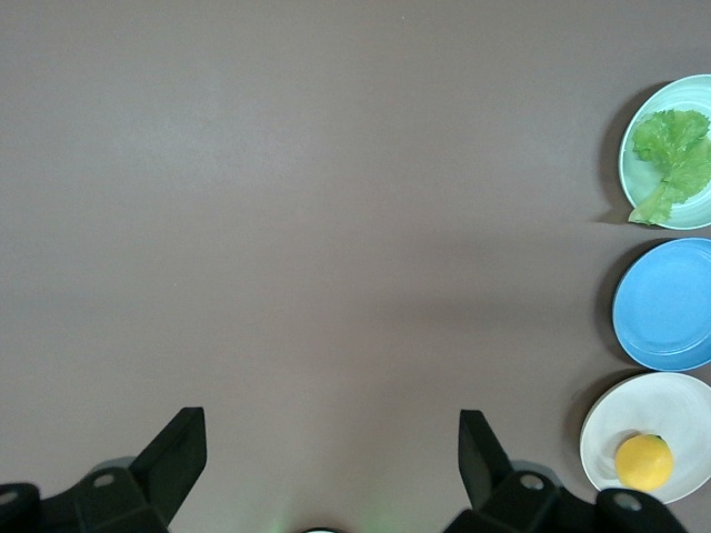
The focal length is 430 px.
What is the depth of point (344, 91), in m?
0.565
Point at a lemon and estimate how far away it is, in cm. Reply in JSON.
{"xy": [644, 462], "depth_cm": 62.9}
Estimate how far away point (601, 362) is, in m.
0.649
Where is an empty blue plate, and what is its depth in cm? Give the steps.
Location: (667, 305)
Edges: (661, 244), (661, 370)
Span in the image = 370 - 244 = 126 px
Actual span ≈ 19.0 cm
Depth = focal length * actual span / span in the image = 430 * 19.0 / 126 = 64.8 cm
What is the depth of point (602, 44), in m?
0.560
